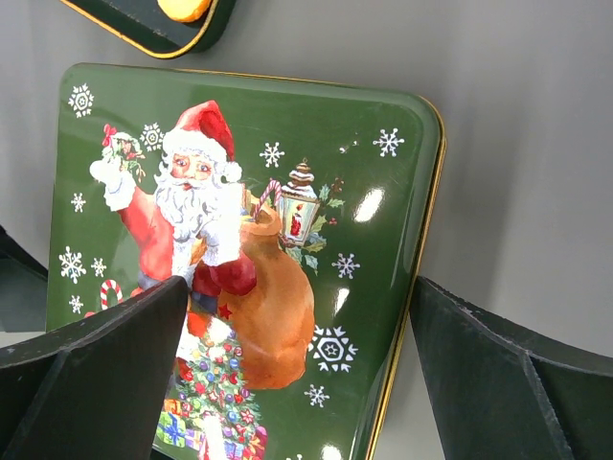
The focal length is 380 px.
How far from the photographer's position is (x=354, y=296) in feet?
0.418

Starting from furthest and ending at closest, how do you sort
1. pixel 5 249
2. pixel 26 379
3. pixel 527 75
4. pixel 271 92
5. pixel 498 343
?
pixel 5 249 → pixel 527 75 → pixel 271 92 → pixel 498 343 → pixel 26 379

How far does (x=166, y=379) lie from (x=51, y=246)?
104mm

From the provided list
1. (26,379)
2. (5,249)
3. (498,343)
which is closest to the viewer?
(26,379)

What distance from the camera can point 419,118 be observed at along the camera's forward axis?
11.6cm

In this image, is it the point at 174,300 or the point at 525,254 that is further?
the point at 525,254

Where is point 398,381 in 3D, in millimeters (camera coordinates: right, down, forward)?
(47, 75, 189)

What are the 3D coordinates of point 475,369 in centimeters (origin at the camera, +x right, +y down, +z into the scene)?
(4.2, 3.4, 9.3)

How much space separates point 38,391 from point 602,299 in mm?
189

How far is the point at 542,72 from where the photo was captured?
14.9cm

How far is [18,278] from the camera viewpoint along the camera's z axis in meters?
0.225

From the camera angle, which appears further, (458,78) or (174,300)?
(458,78)

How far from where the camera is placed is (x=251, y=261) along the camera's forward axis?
13.7cm

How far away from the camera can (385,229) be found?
0.122 metres

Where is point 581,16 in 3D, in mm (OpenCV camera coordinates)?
(105, -83, 142)

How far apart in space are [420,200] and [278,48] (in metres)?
0.122

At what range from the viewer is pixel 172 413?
0.160 meters

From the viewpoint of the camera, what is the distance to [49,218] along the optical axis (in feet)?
0.915

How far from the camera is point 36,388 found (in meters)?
0.065

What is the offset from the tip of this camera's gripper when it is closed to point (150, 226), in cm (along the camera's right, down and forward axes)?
(-5.9, -2.3, 0.2)

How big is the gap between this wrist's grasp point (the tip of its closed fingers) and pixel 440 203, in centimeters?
7.6

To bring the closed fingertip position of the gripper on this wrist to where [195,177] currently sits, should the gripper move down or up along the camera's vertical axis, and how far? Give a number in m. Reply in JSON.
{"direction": "up", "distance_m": 0.041}

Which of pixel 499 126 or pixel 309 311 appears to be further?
pixel 499 126

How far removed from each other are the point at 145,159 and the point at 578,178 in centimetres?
17.4

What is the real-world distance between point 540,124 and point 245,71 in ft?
0.469

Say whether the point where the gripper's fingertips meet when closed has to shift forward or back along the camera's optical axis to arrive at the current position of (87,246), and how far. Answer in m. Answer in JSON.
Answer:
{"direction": "forward", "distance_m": 0.021}

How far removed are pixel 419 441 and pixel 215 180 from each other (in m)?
0.163
